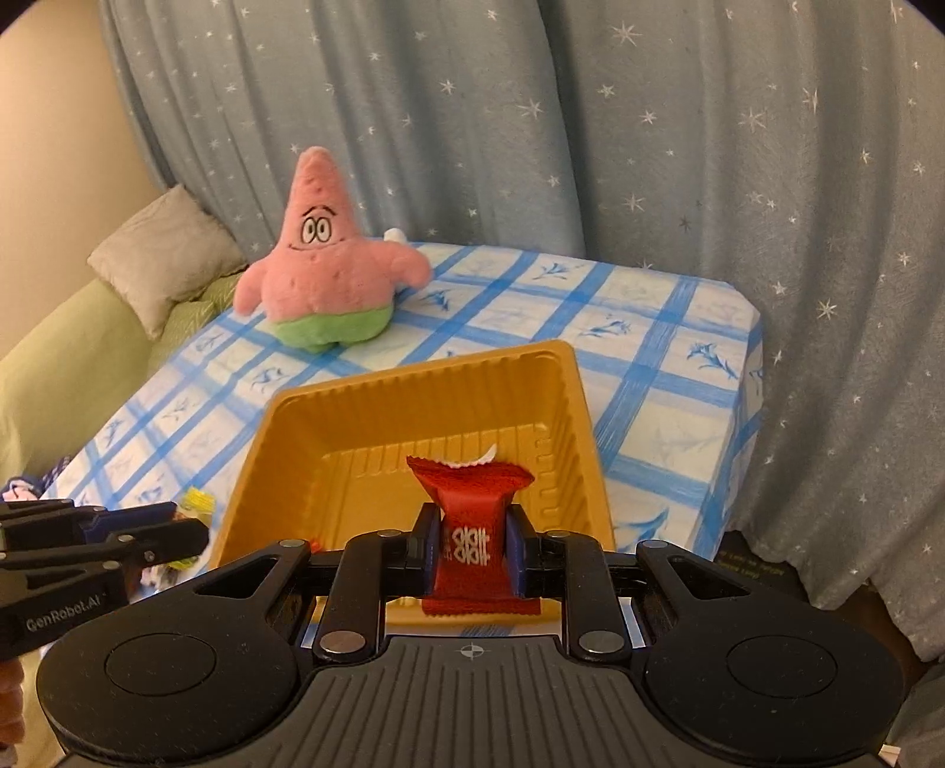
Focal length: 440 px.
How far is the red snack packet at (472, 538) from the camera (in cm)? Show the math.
Physical size ≈ 4.8 cm
Opposite edges: (469, 465), (477, 613)
Size in the image = √((477 - 469)² + (613 - 465)²) = 148 px
Depth = focal length · physical size / size in the image = 440 · 4.8 / 148 = 14.3 cm
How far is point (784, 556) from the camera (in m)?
0.824
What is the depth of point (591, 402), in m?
0.388
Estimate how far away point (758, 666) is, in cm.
4.5
